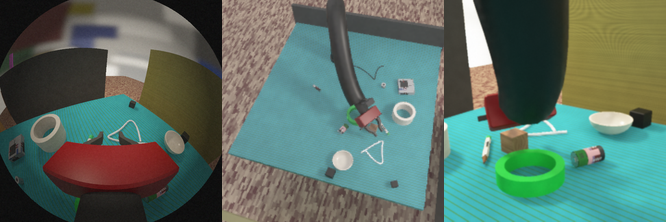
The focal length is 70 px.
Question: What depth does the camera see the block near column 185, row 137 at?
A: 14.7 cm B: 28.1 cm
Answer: A

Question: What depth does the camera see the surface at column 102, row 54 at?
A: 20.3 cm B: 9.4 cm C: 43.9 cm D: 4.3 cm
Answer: C

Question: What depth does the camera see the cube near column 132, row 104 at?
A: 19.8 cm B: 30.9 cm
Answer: B

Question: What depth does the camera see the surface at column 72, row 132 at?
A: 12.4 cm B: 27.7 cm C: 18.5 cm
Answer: C

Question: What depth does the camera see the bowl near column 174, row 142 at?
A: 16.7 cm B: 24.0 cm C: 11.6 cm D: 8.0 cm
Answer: A

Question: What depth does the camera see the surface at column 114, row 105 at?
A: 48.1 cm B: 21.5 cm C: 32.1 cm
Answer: C

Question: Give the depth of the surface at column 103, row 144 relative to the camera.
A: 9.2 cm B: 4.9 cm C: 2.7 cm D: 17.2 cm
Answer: D

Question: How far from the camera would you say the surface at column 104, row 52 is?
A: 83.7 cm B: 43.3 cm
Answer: B

